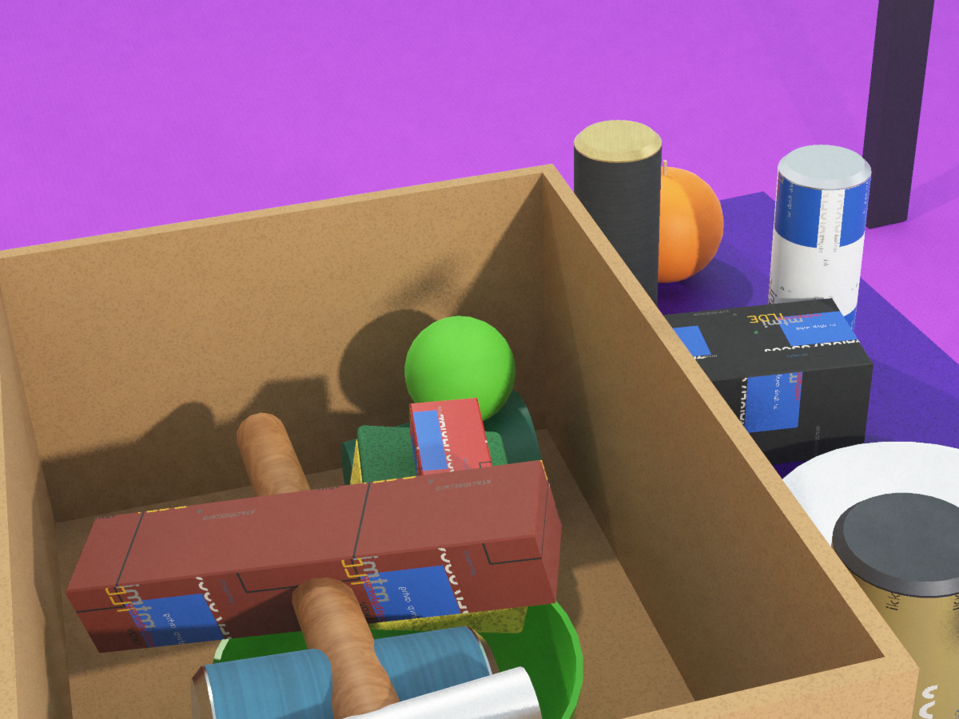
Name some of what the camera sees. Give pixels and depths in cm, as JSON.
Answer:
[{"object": "ball", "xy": [460, 364], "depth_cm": 79.7}, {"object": "box", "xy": [319, 535], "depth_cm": 64.9}]

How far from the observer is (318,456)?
90.9 centimetres

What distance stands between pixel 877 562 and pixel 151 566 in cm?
29.6

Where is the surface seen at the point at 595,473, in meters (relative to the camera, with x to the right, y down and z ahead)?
(0.062, 0.061, 0.855)

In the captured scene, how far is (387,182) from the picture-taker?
2.694m

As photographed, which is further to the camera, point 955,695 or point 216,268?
point 216,268

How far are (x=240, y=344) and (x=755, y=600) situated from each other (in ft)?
1.089

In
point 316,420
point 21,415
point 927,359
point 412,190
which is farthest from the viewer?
point 927,359

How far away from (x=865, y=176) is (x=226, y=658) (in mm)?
458

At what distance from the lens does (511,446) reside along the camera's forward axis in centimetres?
82.8

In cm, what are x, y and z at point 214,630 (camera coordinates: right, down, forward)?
(-11.0, 11.3, 66.7)

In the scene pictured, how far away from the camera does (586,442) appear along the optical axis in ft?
2.827

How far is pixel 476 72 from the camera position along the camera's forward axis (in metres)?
3.069

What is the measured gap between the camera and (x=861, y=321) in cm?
103.5

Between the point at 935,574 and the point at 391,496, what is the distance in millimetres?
222

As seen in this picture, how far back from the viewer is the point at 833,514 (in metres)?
0.855

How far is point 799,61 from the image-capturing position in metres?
3.057

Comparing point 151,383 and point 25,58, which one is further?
point 25,58
